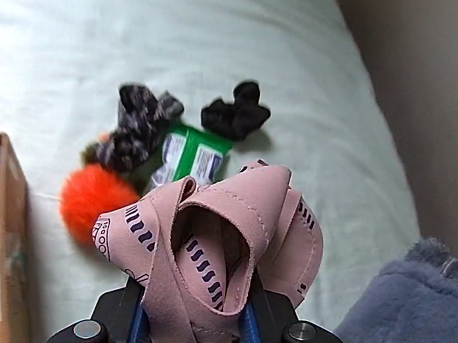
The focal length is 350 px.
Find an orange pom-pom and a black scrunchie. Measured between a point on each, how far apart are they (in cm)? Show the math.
Orange pom-pom: pixel (89, 197), depth ≈ 28.9 cm
Black scrunchie: pixel (236, 114), depth ≈ 38.1 cm
Offset across the image ≈ 15.9 cm
Depth offset = 38.1 - 28.9 = 9.2 cm
Total distance = √(offset across the image² + depth offset²) = √(15.9² + 9.2²) = 18.4 cm
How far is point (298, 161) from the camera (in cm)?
40.8
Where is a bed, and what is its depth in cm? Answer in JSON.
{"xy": [195, 14], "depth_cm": 45.5}
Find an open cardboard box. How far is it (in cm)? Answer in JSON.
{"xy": [12, 226], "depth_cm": 24.7}
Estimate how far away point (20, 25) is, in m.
0.383
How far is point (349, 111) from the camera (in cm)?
46.2
